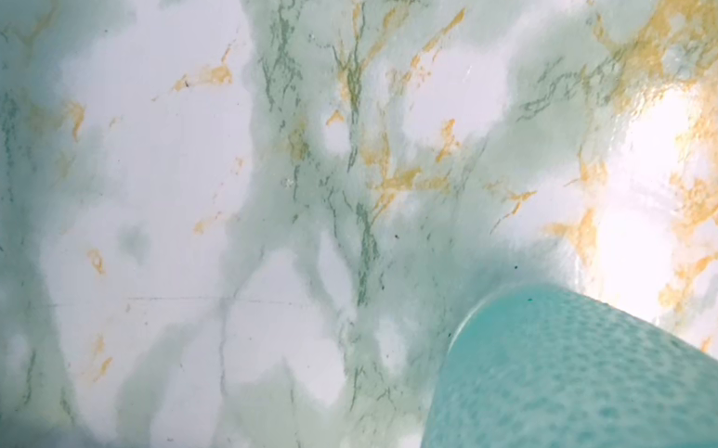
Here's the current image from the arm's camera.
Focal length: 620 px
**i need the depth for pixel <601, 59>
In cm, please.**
17.9 cm

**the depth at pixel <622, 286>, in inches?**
7.2 in

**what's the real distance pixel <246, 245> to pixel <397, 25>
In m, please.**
0.073 m

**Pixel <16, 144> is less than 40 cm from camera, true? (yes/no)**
yes

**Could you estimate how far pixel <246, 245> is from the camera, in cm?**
18.4 cm

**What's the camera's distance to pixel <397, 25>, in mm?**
179 mm

